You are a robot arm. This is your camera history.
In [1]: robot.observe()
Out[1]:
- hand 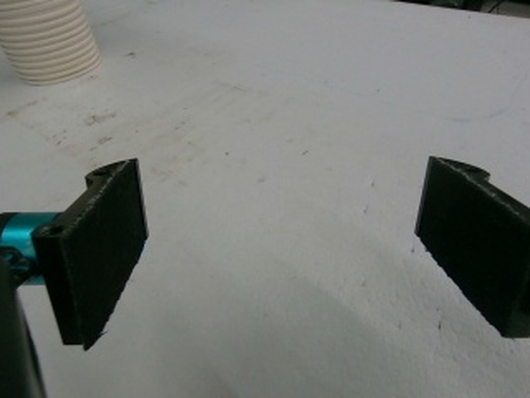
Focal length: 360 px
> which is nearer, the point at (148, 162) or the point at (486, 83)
point at (148, 162)
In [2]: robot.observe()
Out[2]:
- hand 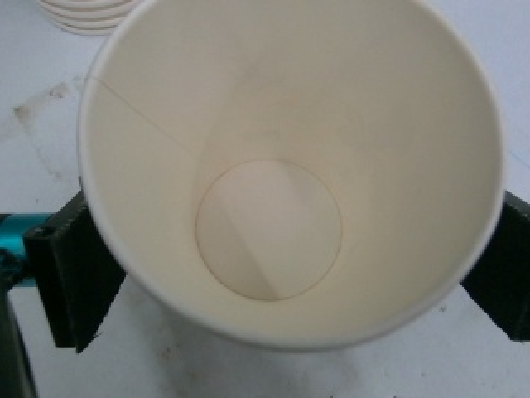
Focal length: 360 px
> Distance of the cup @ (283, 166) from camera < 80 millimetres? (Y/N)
N
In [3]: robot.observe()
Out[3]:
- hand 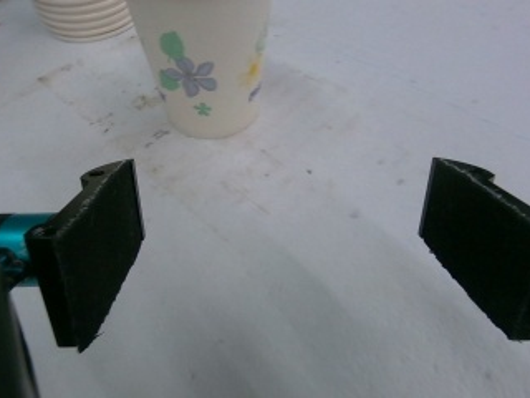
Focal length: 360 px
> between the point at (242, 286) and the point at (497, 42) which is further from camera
point at (497, 42)
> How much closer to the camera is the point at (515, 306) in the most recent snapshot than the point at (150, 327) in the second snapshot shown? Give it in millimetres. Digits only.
46
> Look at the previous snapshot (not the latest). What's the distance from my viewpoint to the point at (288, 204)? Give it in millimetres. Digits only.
116
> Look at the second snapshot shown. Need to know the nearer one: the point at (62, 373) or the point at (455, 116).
point at (455, 116)
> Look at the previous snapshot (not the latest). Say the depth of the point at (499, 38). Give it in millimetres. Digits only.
171
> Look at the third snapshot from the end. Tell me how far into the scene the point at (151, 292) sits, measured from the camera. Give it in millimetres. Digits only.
143
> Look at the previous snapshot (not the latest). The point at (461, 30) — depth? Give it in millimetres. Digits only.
172
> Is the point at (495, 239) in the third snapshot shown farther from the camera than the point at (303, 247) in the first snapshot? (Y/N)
N
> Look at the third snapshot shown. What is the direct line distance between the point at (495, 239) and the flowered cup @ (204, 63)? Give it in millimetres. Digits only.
127
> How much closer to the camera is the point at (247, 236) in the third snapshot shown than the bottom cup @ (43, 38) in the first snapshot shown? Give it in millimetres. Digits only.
114
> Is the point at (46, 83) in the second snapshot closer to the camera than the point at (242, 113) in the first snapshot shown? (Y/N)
Y
